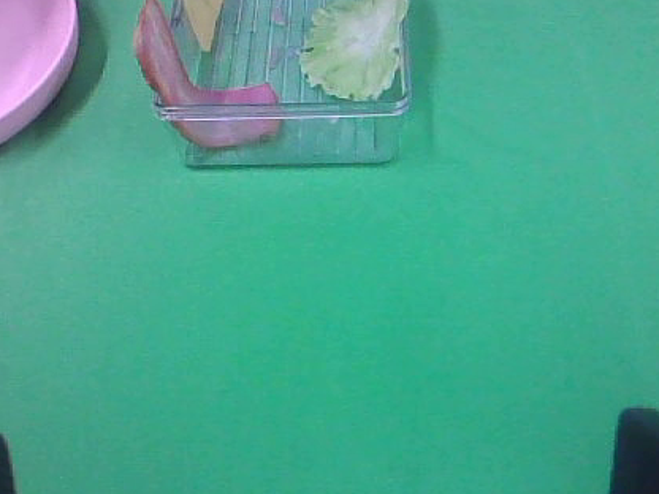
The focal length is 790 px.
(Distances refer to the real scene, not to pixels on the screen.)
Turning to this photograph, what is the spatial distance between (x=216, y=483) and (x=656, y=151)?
290 millimetres

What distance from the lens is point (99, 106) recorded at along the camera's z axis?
47.8cm

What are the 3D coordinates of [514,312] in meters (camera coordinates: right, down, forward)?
(0.088, 0.032, 0.382)

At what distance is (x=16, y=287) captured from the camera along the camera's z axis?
1.319 ft

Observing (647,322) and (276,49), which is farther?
(276,49)

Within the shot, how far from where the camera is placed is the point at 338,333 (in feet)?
1.242

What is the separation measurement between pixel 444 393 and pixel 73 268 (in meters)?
0.199

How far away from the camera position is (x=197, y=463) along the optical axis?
13.53 inches

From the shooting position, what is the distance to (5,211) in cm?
43.2

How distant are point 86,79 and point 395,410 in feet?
0.947

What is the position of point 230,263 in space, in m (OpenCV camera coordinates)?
(-0.051, 0.009, 0.405)

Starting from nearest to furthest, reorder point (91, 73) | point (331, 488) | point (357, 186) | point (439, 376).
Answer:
point (331, 488) → point (439, 376) → point (357, 186) → point (91, 73)

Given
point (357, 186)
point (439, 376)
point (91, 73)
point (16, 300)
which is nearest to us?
point (439, 376)

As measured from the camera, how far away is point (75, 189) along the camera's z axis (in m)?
0.440

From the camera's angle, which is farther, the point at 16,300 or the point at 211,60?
the point at 211,60

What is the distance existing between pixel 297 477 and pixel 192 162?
191mm

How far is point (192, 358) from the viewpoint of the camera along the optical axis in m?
0.374

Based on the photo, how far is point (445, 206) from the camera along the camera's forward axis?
422mm

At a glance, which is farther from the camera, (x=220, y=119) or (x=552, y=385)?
(x=220, y=119)

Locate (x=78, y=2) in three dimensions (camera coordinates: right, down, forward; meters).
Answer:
(-0.170, -0.166, 0.540)

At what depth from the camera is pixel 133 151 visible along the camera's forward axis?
1.493 feet

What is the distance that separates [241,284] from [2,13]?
0.272 m

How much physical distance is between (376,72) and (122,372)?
224mm
